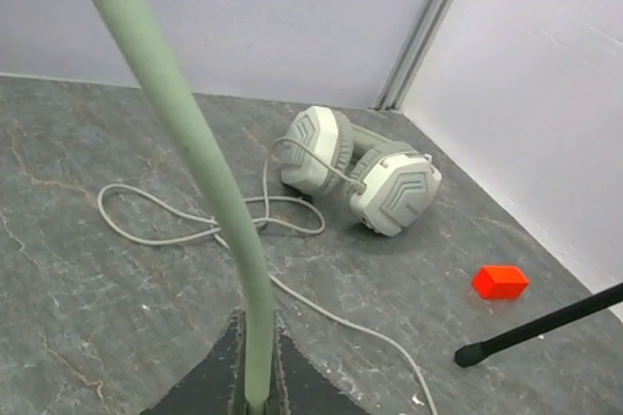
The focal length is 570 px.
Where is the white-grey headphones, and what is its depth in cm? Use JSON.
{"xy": [391, 180], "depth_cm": 55.0}
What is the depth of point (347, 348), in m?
0.47
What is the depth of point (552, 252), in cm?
72.8
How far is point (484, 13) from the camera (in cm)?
83.0
